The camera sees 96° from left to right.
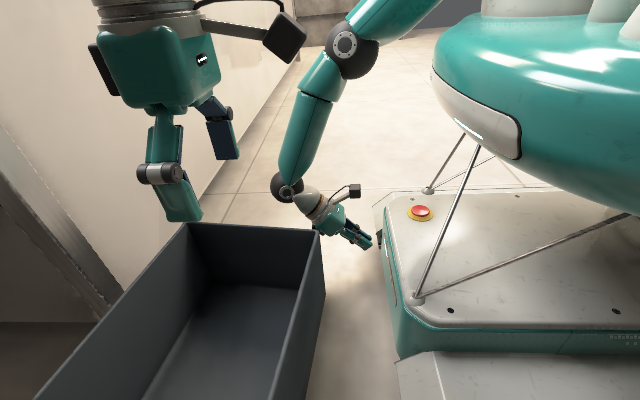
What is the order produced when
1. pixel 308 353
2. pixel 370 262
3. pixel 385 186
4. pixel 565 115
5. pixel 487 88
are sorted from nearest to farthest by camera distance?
pixel 565 115
pixel 487 88
pixel 308 353
pixel 370 262
pixel 385 186

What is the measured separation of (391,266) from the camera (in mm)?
508

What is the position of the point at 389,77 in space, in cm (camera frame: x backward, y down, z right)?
(-227.9, -96.2, 54.6)

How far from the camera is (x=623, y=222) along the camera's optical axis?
472 mm

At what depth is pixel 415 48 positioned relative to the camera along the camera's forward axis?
3.223 meters

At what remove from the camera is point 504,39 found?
0.914ft

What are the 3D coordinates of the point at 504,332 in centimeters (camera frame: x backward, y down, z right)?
(-37.4, 17.1, 23.8)

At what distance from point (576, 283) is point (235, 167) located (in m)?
1.135

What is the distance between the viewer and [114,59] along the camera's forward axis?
186mm

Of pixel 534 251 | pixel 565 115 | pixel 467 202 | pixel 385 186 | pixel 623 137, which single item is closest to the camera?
pixel 623 137

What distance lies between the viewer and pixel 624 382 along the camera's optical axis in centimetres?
36.1

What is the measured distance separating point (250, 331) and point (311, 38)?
4067 mm

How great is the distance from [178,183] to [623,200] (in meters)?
0.313

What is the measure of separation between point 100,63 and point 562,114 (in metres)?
0.329

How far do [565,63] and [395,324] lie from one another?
413 millimetres

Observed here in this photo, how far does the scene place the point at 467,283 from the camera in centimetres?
42.2

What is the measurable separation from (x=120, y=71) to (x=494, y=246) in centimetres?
53.0

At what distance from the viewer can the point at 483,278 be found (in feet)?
1.400

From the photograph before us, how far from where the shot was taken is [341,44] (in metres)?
0.468

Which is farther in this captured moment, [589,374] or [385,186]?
[385,186]

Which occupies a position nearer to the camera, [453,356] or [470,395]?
[470,395]

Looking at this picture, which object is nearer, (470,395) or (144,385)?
(470,395)

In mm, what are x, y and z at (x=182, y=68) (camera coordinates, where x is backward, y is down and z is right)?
(-191, -87, -91)
